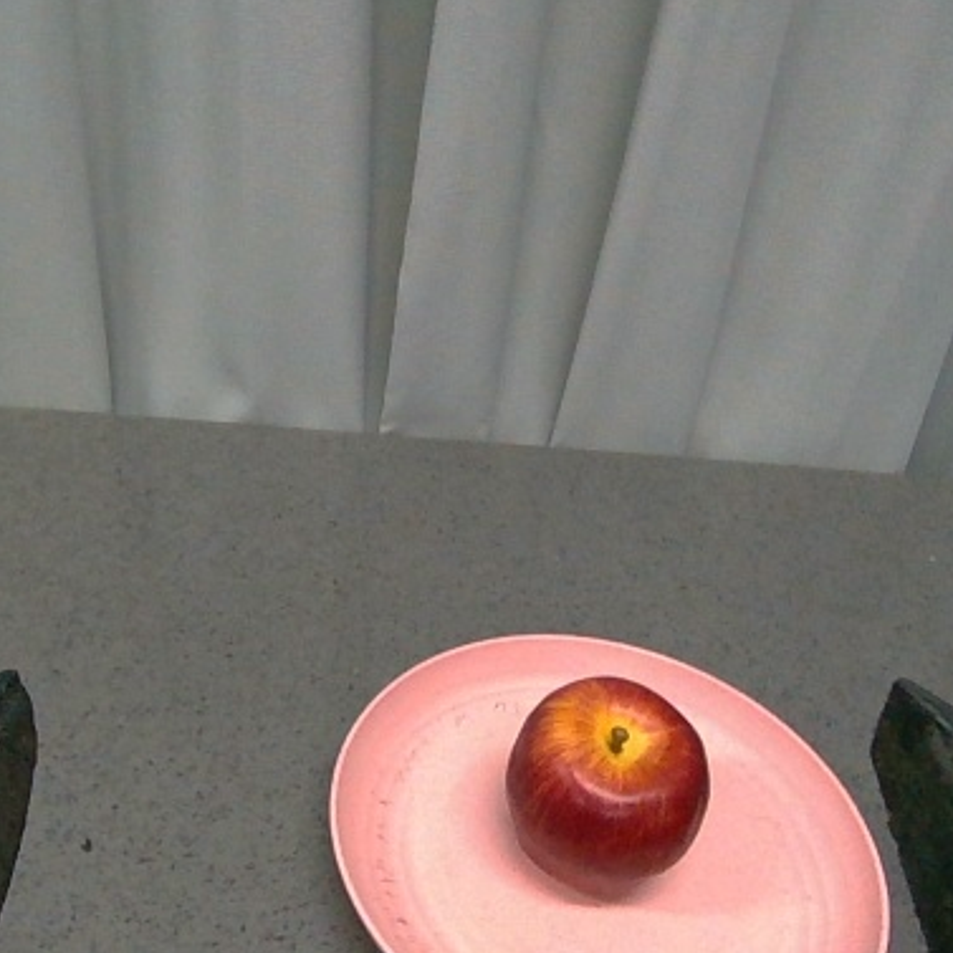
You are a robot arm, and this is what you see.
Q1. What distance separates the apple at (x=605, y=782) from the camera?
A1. Approx. 37.9 cm

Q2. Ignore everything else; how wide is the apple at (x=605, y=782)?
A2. Approx. 8.2 cm

